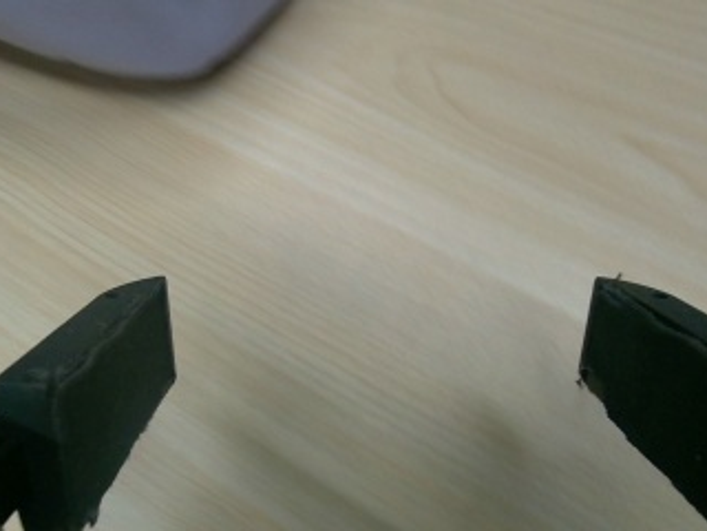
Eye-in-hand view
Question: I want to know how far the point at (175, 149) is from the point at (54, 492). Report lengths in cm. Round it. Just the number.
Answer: 12

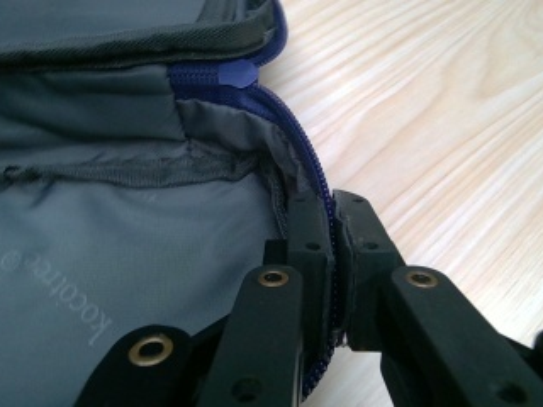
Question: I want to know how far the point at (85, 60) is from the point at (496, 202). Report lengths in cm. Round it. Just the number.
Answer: 17

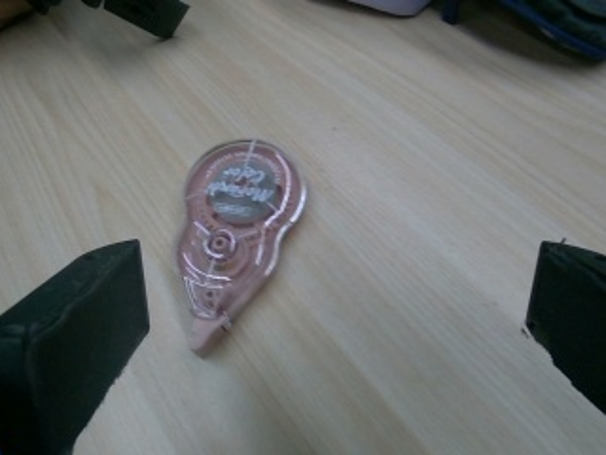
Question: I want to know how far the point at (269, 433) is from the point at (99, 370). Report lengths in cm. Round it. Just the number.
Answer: 8

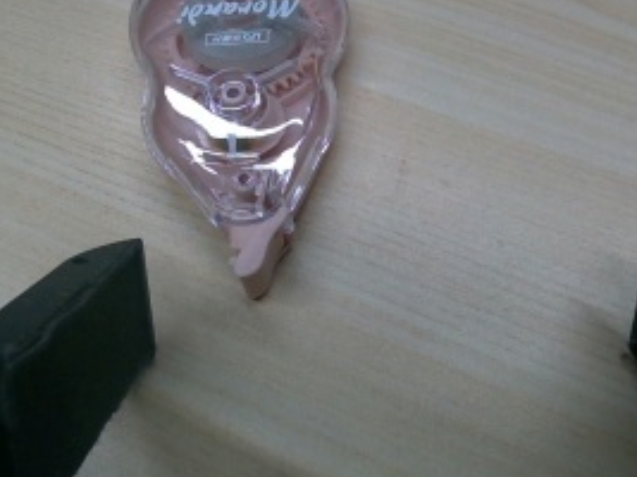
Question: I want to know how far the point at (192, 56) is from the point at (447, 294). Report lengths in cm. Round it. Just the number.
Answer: 8

